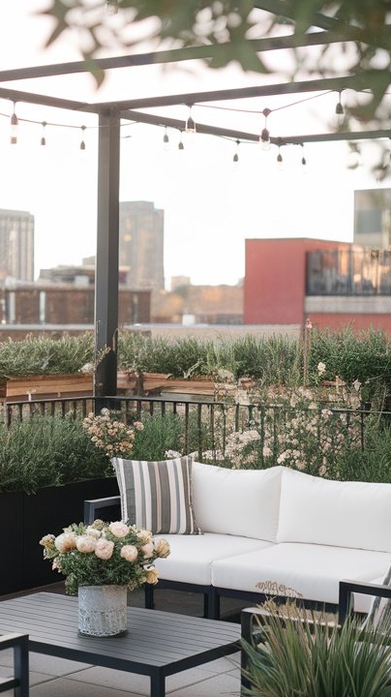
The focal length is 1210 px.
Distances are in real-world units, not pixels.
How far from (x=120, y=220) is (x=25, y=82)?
1.57 m

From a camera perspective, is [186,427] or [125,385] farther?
[125,385]

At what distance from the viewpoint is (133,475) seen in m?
6.86

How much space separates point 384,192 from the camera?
1.19m

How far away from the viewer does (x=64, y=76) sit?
8289mm

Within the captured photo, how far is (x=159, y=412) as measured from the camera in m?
9.61

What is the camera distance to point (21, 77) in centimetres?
793

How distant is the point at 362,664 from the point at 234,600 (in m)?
3.63

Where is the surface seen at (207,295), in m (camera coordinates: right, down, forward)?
(0.17, -0.76, 17.46)

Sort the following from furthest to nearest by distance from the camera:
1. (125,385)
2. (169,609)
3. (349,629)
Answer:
1. (125,385)
2. (169,609)
3. (349,629)

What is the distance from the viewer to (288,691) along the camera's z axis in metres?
3.93

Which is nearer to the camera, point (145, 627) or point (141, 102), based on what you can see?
point (145, 627)

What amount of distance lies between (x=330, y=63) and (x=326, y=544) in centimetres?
524

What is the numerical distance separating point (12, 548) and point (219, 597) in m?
1.74

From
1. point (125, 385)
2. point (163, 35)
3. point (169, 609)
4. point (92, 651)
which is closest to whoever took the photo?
point (163, 35)

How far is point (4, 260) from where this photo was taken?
13832 mm

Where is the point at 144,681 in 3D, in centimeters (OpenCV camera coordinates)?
(-24, 158, 570)

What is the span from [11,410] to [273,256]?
17.8m

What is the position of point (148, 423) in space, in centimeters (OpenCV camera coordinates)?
(-33, 53, 859)

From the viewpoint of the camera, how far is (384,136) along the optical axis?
4.29 ft

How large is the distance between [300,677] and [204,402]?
4726mm

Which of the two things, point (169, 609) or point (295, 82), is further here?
point (169, 609)

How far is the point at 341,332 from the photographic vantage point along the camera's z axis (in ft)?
38.3
